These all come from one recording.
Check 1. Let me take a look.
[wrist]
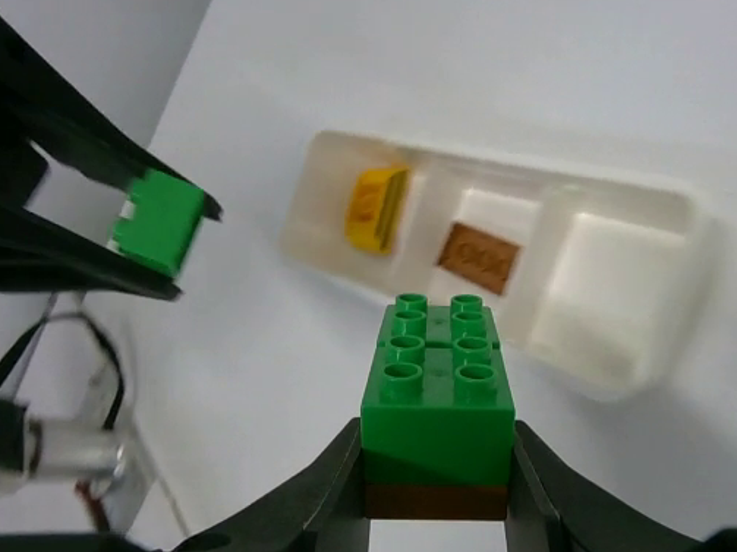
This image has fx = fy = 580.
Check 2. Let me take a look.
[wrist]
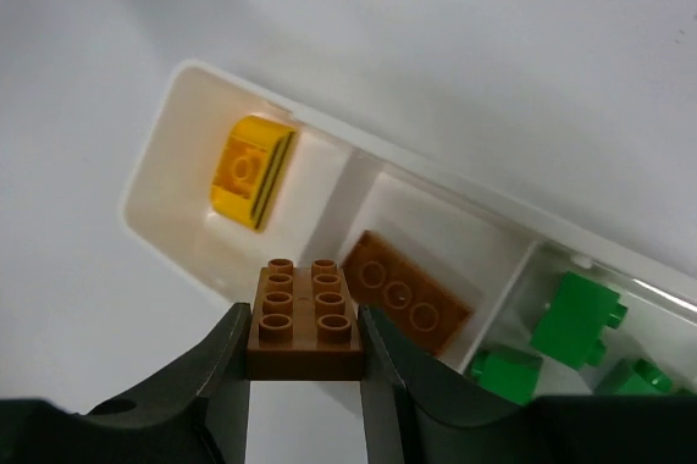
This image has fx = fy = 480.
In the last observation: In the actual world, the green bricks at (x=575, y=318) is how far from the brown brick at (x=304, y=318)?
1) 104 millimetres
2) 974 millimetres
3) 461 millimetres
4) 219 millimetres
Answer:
1
